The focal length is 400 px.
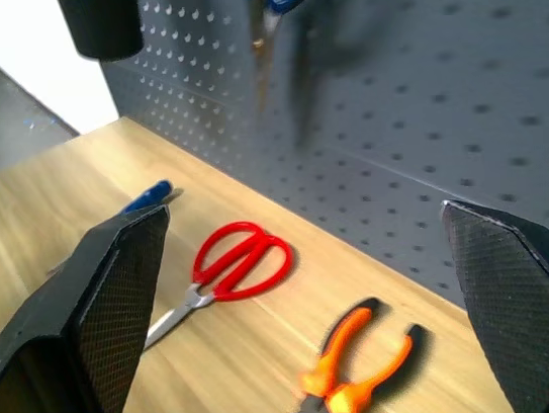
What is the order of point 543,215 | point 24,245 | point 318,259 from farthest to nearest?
point 24,245, point 318,259, point 543,215

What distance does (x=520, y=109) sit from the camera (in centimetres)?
19.7

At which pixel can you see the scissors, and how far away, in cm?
(239,265), 35.6 cm

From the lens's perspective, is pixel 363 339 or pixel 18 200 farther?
pixel 18 200

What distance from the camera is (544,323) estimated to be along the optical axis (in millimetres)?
67

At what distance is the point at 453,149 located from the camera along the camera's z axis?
0.236m

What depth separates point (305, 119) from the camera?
31.8 centimetres

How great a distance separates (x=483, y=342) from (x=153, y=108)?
0.535m

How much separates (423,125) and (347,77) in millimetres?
60

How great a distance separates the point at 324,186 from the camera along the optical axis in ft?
1.146

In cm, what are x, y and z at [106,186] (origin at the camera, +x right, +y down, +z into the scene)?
(-21.5, -2.5, 50.6)

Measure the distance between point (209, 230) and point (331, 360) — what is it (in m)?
0.196

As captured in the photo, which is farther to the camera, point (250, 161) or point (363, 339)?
point (250, 161)

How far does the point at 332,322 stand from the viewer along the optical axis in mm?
313

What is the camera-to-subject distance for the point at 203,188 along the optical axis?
47.2cm

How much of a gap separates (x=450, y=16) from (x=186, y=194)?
0.343 metres

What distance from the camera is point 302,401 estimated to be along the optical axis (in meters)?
0.256

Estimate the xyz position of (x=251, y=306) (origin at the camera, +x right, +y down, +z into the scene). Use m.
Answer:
(-0.019, 0.083, 0.336)
